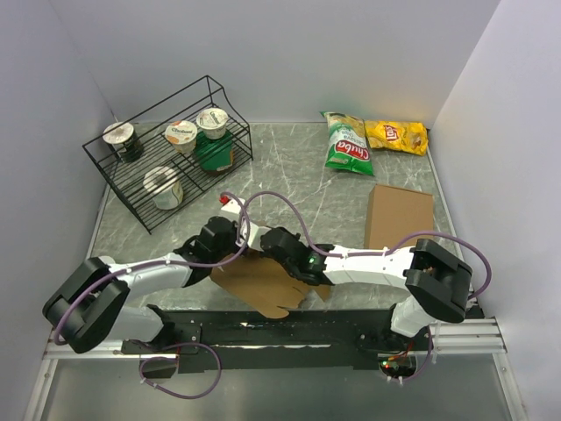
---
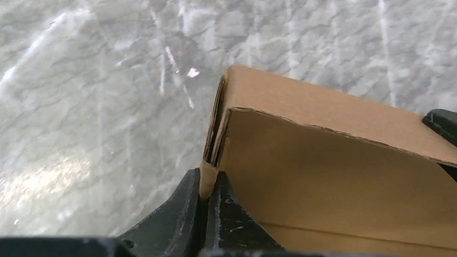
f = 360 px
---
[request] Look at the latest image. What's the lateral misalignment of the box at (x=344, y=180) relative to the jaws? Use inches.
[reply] 2.6 inches to the right
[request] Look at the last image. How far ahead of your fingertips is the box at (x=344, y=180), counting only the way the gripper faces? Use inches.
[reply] ~0.6 inches
